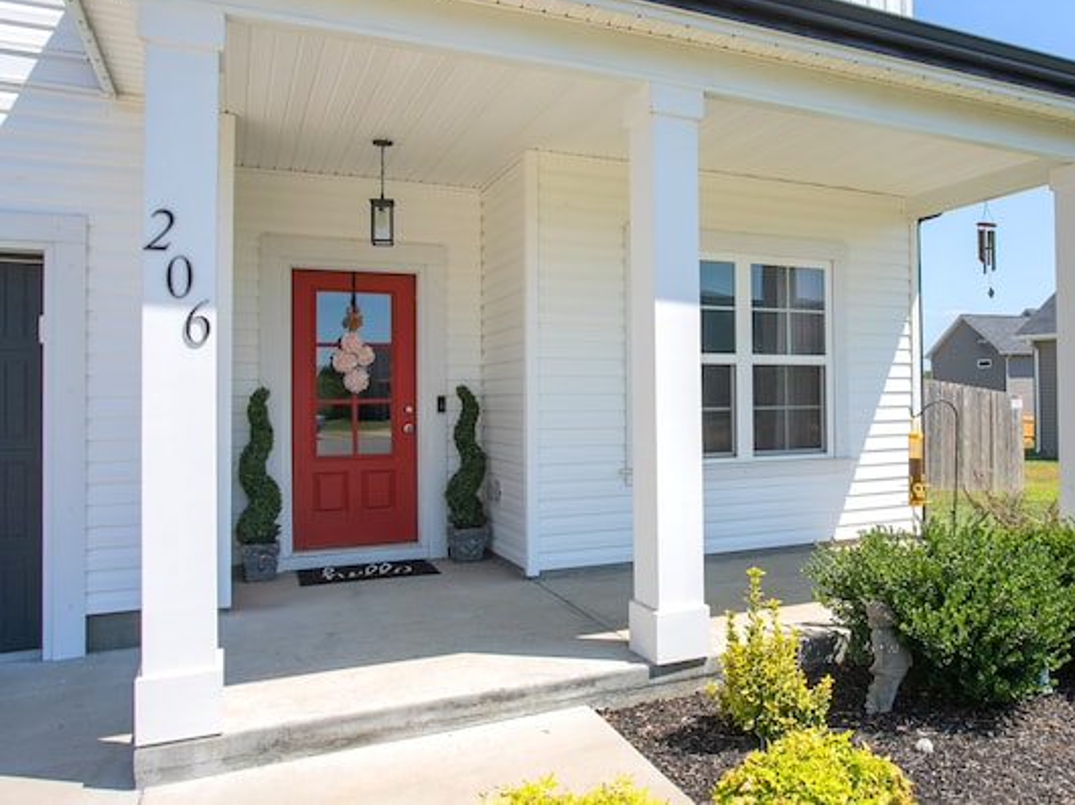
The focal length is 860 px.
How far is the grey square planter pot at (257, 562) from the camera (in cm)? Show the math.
Edge pixels: (240, 553), (279, 553)
Actual span ≈ 26.8 cm
Span in pixels = 279 - 240 = 39 px
Distance from the camera = focal length · actual span / span in pixels = 860 · 26.8 / 39 = 591.0 cm
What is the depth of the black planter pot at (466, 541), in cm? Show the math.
Edge pixels: (448, 543), (490, 543)
Actual span ≈ 31.4 cm
Span in pixels = 490 - 448 = 42 px
Distance from the camera = focal length · actual span / span in pixels = 860 · 31.4 / 42 = 643.0 cm
